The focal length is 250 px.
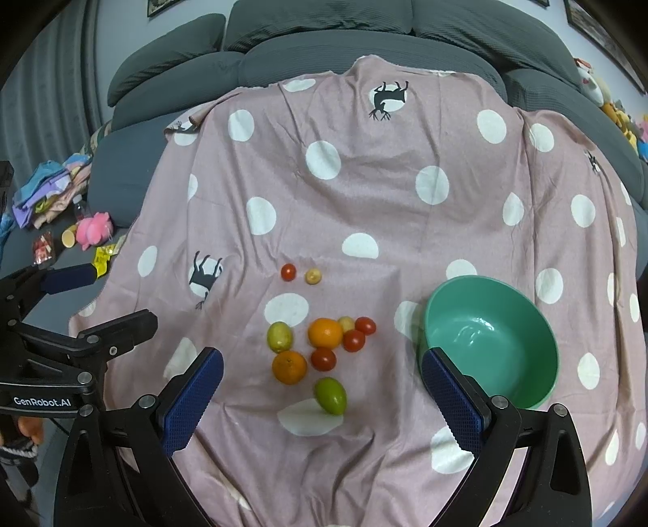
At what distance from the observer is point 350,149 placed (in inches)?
15.29

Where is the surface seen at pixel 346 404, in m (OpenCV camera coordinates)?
(0.026, 0.140, 0.250)

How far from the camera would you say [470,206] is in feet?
1.32

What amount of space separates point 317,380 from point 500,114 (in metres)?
0.55

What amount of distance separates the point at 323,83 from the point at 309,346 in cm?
47.4

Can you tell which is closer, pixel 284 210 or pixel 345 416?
pixel 345 416

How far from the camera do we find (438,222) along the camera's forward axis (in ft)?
1.40

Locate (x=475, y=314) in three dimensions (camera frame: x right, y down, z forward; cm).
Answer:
(23.4, 5.7, 33.0)

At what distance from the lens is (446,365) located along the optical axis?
3.47 inches

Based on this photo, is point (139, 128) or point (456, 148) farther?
point (139, 128)

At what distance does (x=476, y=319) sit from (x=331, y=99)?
17.68 inches

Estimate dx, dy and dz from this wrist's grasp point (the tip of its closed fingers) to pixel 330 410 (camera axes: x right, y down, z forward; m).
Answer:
(0.007, 0.107, 0.114)

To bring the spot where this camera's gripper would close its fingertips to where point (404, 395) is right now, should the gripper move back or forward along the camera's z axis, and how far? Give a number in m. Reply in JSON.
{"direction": "forward", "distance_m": 0.108}

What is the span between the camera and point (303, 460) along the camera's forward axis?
0.681 ft

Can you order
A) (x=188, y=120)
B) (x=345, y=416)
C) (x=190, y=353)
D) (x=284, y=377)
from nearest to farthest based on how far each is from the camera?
(x=345, y=416)
(x=284, y=377)
(x=190, y=353)
(x=188, y=120)

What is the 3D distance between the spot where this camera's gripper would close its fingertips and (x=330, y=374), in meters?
0.19

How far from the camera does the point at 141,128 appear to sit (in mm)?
541

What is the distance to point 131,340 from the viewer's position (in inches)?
3.95

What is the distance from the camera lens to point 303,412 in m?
0.25

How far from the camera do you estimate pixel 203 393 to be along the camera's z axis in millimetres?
85

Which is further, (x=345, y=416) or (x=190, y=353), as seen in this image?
(x=190, y=353)

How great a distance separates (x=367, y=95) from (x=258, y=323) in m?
0.43

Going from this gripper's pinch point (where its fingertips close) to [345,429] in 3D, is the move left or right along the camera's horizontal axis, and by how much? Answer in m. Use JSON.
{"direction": "right", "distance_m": 0.021}

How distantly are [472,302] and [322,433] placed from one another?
10.83 inches

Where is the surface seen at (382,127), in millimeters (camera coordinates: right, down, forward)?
(104, -260, 366)

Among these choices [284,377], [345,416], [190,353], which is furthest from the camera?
[190,353]

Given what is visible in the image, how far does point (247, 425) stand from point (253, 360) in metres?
0.10
